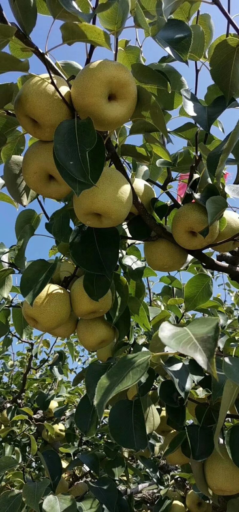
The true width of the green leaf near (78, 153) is 6.0 cm.
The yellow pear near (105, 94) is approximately 8.1 cm in width.
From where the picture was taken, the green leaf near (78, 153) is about 65.8 cm away.
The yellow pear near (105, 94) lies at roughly 68.9 cm from the camera.
